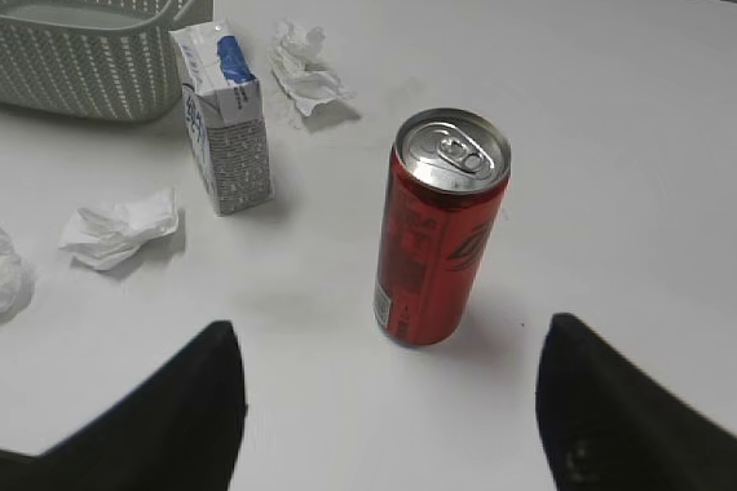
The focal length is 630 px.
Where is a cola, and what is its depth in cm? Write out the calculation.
Position in the image: (440, 234)
Endpoints: (382, 222), (489, 234)
Span in pixels = sqrt((489 - 382)^2 + (234 - 222)^2) = 108 px
Physical span: about 5.2 cm
Depth = focal length * physical span / span in pixels = 630 * 5.2 / 108 = 30.3 cm
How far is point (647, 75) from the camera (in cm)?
56.7
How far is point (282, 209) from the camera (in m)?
0.437
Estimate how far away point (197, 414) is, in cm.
9.4
